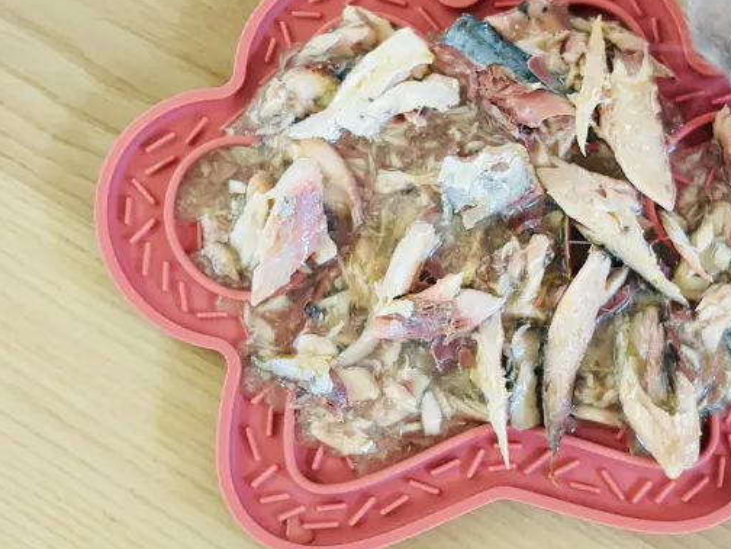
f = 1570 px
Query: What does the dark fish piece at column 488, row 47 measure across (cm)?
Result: Roughly 1.0 cm.
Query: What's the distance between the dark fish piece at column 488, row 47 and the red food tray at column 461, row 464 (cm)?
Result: Roughly 11.2 cm.
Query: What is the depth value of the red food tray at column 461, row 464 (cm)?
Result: Roughly 42.2 cm.
